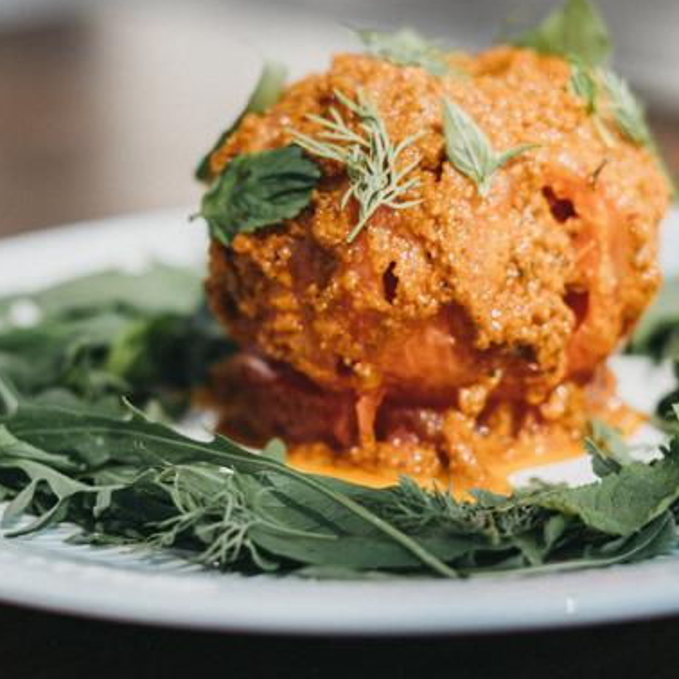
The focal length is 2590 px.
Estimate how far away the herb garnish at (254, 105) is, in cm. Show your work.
Endpoints: (282, 66), (203, 182)
True size ≈ 2.6 cm
Apparent size = √((282 - 203)² + (182 - 66)²) = 140 px
Distance = focal length × true size / apparent size = 2590 × 2.6 / 140 = 48.1 cm
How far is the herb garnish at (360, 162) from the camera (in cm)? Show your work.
Endpoints: (333, 89), (401, 210)
True size ≈ 2.5 cm
Apparent size = √((401 - 333)² + (210 - 89)²) = 139 px
Distance = focal length × true size / apparent size = 2590 × 2.5 / 139 = 46.6 cm
